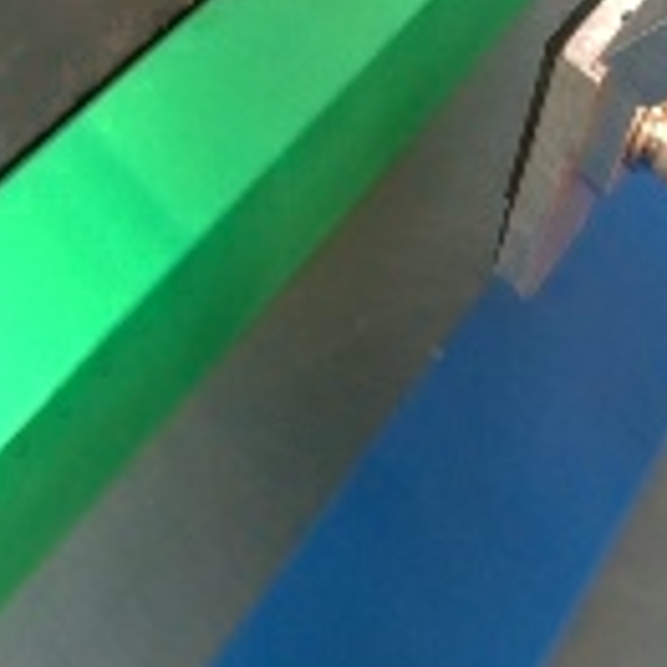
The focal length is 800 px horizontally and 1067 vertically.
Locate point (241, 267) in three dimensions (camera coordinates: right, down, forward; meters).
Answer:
(-0.020, -0.011, 0.172)

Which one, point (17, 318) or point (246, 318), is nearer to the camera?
point (17, 318)

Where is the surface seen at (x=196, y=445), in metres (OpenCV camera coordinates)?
(-0.030, 0.018, 0.176)

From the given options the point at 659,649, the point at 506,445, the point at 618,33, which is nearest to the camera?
the point at 618,33

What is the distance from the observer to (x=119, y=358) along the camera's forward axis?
151 millimetres

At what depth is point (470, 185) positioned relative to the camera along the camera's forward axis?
0.21 meters

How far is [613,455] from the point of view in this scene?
0.14m

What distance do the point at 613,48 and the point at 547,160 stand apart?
0.77 inches

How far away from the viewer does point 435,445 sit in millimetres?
138

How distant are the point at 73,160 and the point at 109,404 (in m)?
0.04

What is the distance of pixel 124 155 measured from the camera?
0.16 metres

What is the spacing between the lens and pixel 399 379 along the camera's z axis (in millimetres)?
184

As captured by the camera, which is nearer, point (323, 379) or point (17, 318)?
point (17, 318)

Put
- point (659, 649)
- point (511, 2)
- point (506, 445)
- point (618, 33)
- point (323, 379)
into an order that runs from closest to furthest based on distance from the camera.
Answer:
point (618, 33) → point (506, 445) → point (659, 649) → point (323, 379) → point (511, 2)

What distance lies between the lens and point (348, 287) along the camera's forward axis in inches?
7.60

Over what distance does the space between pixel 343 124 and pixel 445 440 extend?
6.5cm

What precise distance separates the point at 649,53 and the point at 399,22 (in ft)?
0.26

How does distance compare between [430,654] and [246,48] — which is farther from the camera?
[246,48]

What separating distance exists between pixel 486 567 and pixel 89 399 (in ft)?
0.24

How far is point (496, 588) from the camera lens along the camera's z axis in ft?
0.42

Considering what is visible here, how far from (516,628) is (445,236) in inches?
3.54

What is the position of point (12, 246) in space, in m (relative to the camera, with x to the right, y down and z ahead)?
(-0.062, -0.013, 0.151)

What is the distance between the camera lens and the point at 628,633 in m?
0.16
